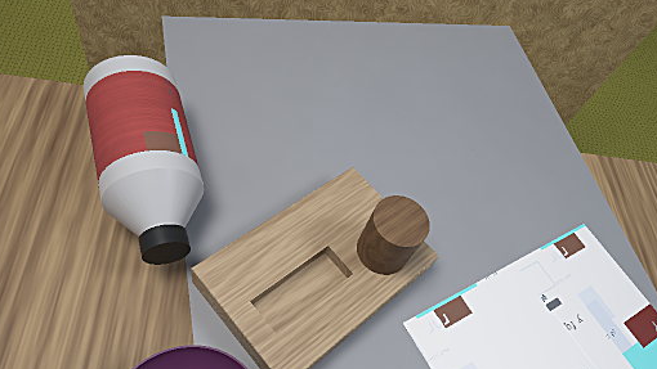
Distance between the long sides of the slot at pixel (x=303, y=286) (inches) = 1 inch
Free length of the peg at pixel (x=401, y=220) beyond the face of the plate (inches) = 2 inches
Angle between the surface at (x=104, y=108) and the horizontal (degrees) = 37°
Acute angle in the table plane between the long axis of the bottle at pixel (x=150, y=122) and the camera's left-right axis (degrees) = 71°
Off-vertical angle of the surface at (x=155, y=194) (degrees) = 55°
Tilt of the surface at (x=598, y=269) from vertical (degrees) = 90°
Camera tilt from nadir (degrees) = 36°
